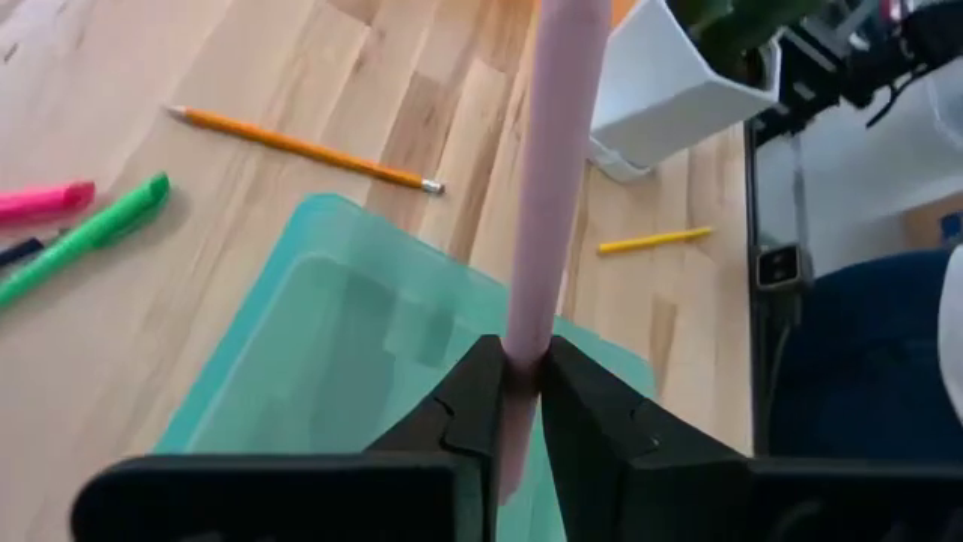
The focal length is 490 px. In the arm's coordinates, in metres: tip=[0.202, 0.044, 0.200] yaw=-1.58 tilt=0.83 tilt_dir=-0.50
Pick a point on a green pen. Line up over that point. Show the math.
Green pen: at (139, 205)
Where the gripper would land: (339, 422)
Error right in the image: about -0.125 m
Error up in the image: about 0.115 m
Image right, in the arm's axes = (cos(yaw), sin(yaw)) = (cos(-1.58), sin(-1.58)) = (-0.009, -1.000)
Image up, in the arm's axes = (-sin(yaw), cos(yaw)) = (1.000, -0.009)
Move = error right * image right + error up * image up = -0.125 * (-0.009, -1.000) + 0.115 * (1.000, -0.009) = (0.116, 0.124) m
New position = tip + move = (0.202, 0.044) + (0.116, 0.124) = (0.318, 0.168) m
Distance to move = sqrt(0.116^2 + 0.124^2) = 0.170 m
Lined up before moving (within 0.02 m)? 0.170 >= 0.02, so no
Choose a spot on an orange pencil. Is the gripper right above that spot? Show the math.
Orange pencil: at (205, 119)
Where the gripper would land: (339, 422)
Error right in the image: about -0.104 m
Error up in the image: about 0.182 m
Image right, in the arm's axes = (cos(yaw), sin(yaw)) = (cos(-1.58), sin(-1.58)) = (-0.009, -1.000)
Image up, in the arm's axes = (-sin(yaw), cos(yaw)) = (1.000, -0.009)
Move = error right * image right + error up * image up = -0.104 * (-0.009, -1.000) + 0.182 * (1.000, -0.009) = (0.183, 0.102) m
New position = tip + move = (0.202, 0.044) + (0.183, 0.102) = (0.385, 0.146) m
Distance to move = sqrt(0.183^2 + 0.102^2) = 0.210 m
Lined up (within 0.02 m)? 0.210 >= 0.02, so no
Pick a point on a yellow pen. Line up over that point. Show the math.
Yellow pen: at (650, 241)
Where the gripper would land: (339, 422)
Error right in the image: about 0.275 m
Error up in the image: about 0.174 m
Image right, in the arm's axes = (cos(yaw), sin(yaw)) = (cos(-1.58), sin(-1.58)) = (-0.009, -1.000)
Image up, in the arm's axes = (-sin(yaw), cos(yaw)) = (1.000, -0.009)
Move = error right * image right + error up * image up = 0.275 * (-0.009, -1.000) + 0.174 * (1.000, -0.009) = (0.172, -0.277) m
New position = tip + move = (0.202, 0.044) + (0.172, -0.277) = (0.374, -0.233) m
Distance to move = sqrt(0.172^2 + (-0.277)^2) = 0.326 m
Lined up before moving (within 0.02 m)? 0.326 >= 0.02, so no
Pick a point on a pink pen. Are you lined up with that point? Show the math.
Pink pen: at (41, 204)
Where the gripper would land: (339, 422)
Error right in the image: about -0.165 m
Error up in the image: about 0.104 m
Image right, in the arm's axes = (cos(yaw), sin(yaw)) = (cos(-1.58), sin(-1.58)) = (-0.009, -1.000)
Image up, in the arm's axes = (-sin(yaw), cos(yaw)) = (1.000, -0.009)
Move = error right * image right + error up * image up = -0.165 * (-0.009, -1.000) + 0.104 * (1.000, -0.009) = (0.105, 0.164) m
New position = tip + move = (0.202, 0.044) + (0.105, 0.164) = (0.307, 0.208) m
Distance to move = sqrt(0.105^2 + 0.164^2) = 0.195 m
Lined up (within 0.02 m)? 0.195 >= 0.02, so no
